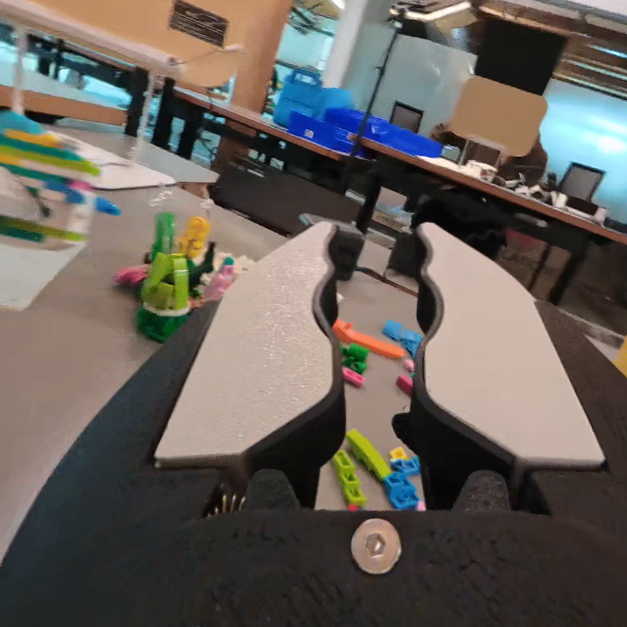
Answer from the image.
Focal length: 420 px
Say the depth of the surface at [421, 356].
Around 8 centimeters
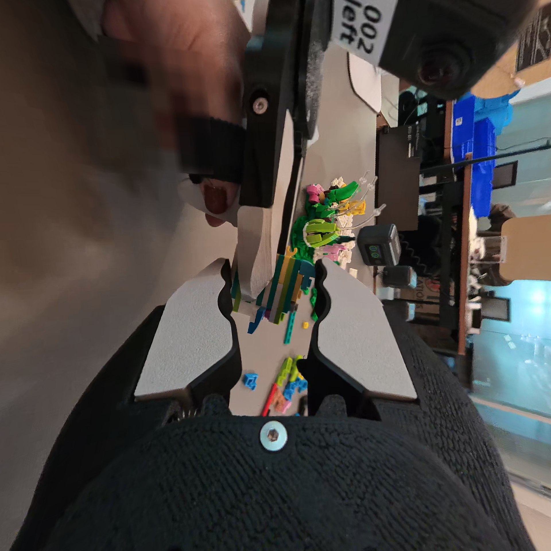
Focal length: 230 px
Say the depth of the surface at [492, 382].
Around 307 centimeters
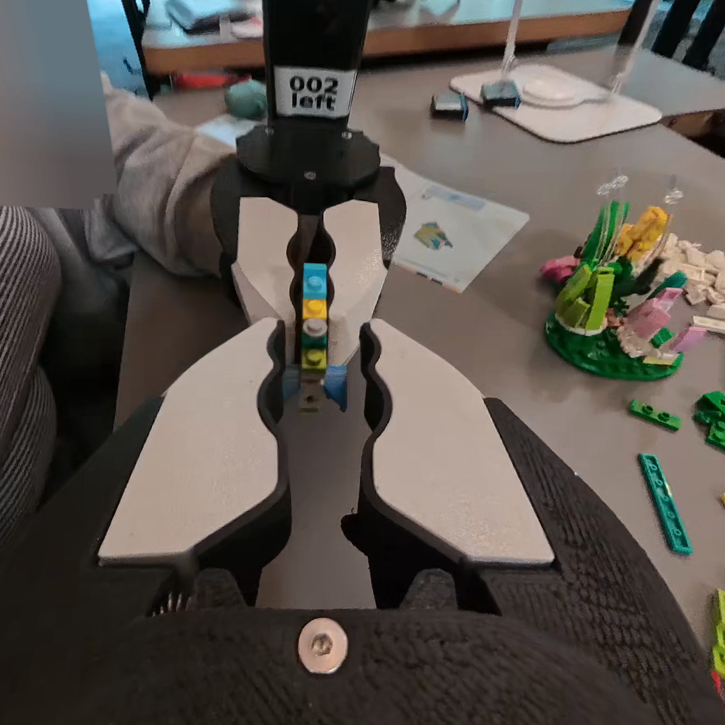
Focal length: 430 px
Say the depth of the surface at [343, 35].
Around 18 centimeters
